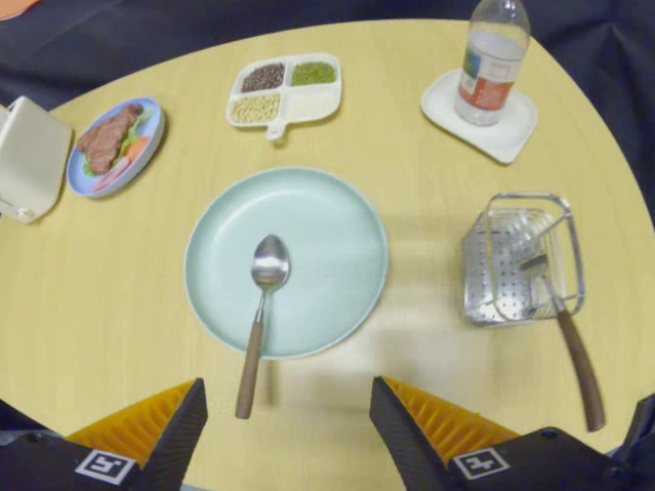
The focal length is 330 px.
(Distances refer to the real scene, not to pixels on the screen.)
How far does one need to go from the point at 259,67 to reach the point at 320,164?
0.800ft

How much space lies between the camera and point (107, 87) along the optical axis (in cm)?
54.2

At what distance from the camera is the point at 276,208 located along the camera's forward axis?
13.61 inches

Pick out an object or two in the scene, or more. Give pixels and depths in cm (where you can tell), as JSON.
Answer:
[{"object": "pale green plate", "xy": [338, 247], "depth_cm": 32.0}, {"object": "cream toaster", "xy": [18, 160]}, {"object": "round wooden table", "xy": [92, 298], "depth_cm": 34.8}, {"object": "divided white dish", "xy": [285, 93], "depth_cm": 39.8}, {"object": "wire cutlery holder", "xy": [518, 262]}, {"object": "spoon", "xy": [261, 309], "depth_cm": 29.7}]

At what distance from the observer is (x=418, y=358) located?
0.273 meters

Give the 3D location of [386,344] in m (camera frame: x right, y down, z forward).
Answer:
(0.055, 0.102, 0.283)

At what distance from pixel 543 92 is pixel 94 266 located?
707mm

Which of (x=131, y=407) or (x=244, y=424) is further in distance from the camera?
(x=244, y=424)

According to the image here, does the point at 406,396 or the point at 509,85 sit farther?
the point at 509,85

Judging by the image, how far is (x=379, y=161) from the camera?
355 millimetres

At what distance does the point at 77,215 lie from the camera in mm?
406

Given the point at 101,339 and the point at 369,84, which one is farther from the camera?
the point at 369,84

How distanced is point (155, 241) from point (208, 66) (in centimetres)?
39.3

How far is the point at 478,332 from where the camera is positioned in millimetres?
272

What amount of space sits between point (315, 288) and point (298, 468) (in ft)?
0.691

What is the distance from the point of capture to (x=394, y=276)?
0.306 m

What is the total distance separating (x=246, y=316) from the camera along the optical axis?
308 mm

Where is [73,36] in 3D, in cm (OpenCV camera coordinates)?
(-54.4, -53.9, 40.2)
